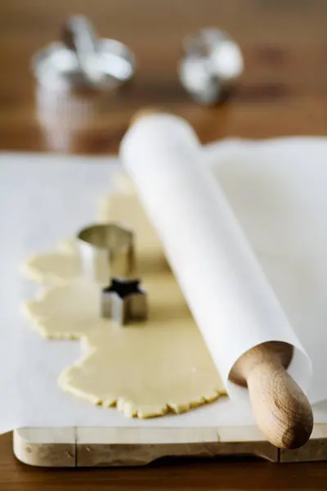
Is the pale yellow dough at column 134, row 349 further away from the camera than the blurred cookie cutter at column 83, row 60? no
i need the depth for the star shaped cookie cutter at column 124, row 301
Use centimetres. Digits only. 114.6
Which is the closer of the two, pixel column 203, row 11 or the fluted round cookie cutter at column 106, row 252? fluted round cookie cutter at column 106, row 252
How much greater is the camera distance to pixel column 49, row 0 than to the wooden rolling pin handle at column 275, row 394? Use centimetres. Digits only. 99.0
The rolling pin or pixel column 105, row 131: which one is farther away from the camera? pixel column 105, row 131
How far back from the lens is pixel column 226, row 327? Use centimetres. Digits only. 105.3
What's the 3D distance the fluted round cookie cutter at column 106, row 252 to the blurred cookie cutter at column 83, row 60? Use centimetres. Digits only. 50.0
